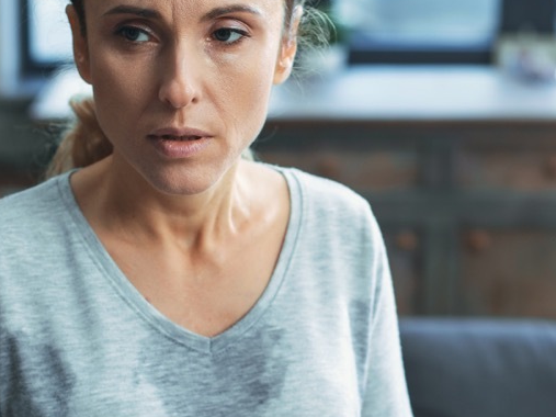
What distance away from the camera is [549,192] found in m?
3.51

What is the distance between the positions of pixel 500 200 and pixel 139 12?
2.51m

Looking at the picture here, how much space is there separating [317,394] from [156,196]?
0.21 metres

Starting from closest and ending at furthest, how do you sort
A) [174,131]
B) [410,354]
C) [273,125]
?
[174,131] < [410,354] < [273,125]

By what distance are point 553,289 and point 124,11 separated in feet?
8.60

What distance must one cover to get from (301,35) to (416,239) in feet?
7.05

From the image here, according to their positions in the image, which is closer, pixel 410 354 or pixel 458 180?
pixel 410 354

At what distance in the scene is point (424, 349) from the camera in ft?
7.67

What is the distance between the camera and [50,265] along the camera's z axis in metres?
1.13

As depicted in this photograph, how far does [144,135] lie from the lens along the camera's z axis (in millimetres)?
1102

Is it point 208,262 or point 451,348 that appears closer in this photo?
point 208,262

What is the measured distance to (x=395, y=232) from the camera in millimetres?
3518

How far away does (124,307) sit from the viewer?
1.13 meters

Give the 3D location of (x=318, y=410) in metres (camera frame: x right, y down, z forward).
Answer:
(0.03, 0.17, 1.16)

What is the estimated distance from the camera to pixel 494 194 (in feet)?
11.5

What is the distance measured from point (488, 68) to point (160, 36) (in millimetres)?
3197

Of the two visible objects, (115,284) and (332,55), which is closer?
(115,284)

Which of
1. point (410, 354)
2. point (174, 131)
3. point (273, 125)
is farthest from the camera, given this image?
point (273, 125)

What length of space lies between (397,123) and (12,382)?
239cm

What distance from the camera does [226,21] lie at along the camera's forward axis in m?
1.11

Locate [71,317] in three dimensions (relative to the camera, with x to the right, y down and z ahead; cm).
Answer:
(-16, 9, 112)

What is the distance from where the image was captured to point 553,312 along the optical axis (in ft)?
11.7

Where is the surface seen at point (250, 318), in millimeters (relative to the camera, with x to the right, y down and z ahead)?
(-22, 91, 1163)
